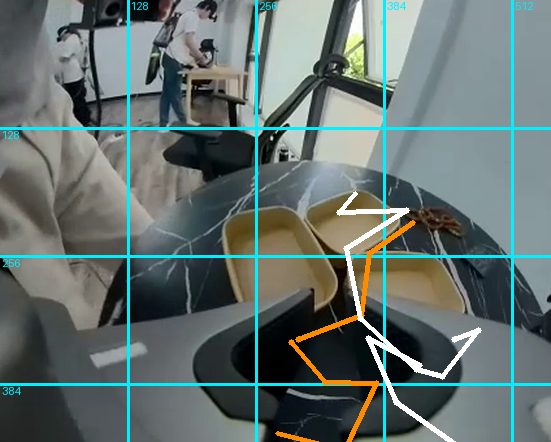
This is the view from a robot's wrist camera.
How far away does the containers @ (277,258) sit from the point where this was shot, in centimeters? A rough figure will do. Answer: approx. 30 cm
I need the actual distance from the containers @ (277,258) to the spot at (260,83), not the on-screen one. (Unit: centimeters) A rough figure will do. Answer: approx. 316 cm
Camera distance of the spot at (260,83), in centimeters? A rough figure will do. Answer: approx. 262 cm
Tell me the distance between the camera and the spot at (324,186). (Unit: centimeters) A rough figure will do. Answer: approx. 46 cm
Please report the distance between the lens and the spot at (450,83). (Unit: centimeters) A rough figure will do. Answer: approx. 33 cm
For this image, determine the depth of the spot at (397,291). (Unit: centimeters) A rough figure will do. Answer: approx. 25 cm
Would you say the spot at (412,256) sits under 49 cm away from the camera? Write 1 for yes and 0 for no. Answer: 1
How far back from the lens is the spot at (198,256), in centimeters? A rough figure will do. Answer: approx. 30 cm
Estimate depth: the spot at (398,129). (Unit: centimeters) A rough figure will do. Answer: approx. 51 cm
